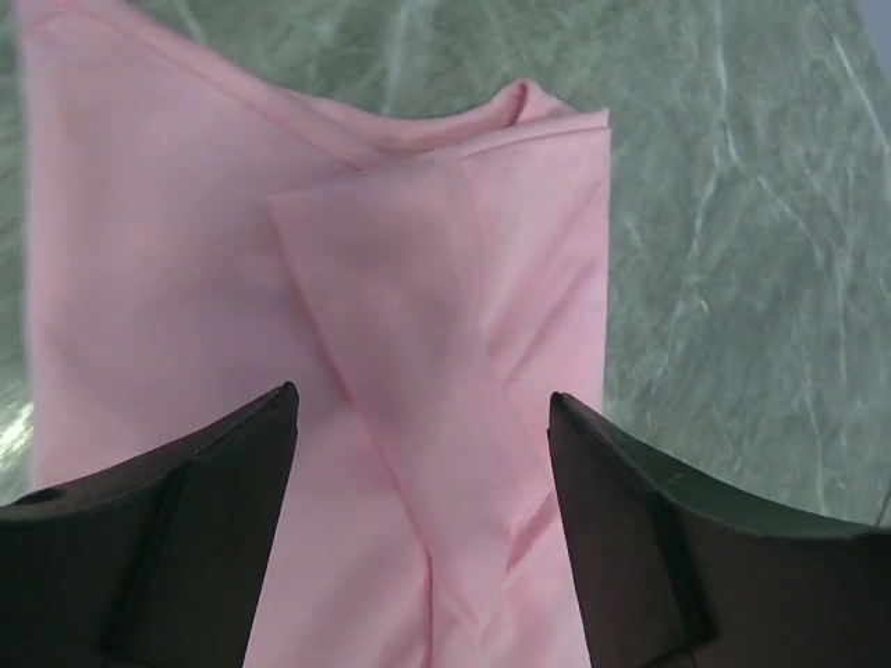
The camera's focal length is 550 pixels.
Input: I need to center on the pink cloth at pixel (240, 235). Shift left or right?
Output: left
Input: Approach-axis distance from fingertips to the pink cloth at pixel (240, 235), please. Roughly is fine. Spell it out.
Output: six centimetres
